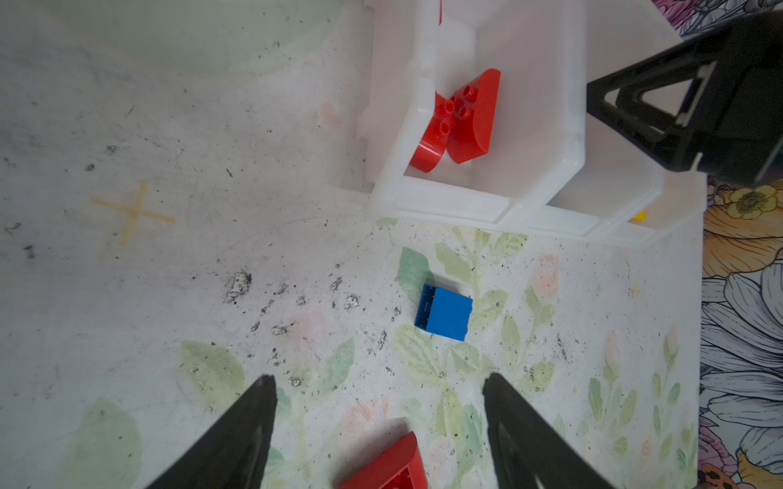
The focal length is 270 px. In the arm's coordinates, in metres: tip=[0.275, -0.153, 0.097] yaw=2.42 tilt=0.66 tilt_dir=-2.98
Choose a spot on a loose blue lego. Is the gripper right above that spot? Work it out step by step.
Loose blue lego: at (445, 312)
Spot straight below the gripper: (322, 325)
Gap right in the picture ~ 0.087 m
Gap up in the picture ~ 0.002 m
Picture right, in the arm's axes = (cos(yaw), sin(yaw)) = (cos(2.42), sin(2.42)) = (-0.751, 0.661)
Picture up, in the arm's axes = (-sin(yaw), cos(yaw)) = (-0.661, -0.751)
Move = gap right * picture right + gap up * picture up = 0.087 * (-0.751, 0.661) + 0.002 * (-0.661, -0.751) = (-0.067, 0.056) m
Target = tip + move = (0.275, -0.153) + (-0.067, 0.056) = (0.208, -0.097) m
Distance to move = sqrt((-0.067)**2 + 0.056**2) = 0.087 m
Lined up (within 0.02 m)? 0.087 >= 0.02, so no
